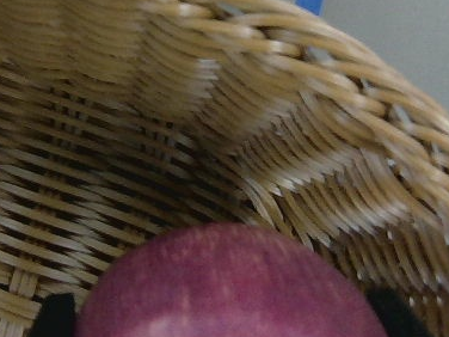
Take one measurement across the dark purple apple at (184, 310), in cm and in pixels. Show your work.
Actual size ≈ 6.5 cm
Edge pixels: (81, 310), (370, 310)
Size in pixels = 370 − 81 = 289 px
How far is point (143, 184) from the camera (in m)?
0.193
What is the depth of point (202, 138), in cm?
18.9
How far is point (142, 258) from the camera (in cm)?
13.1
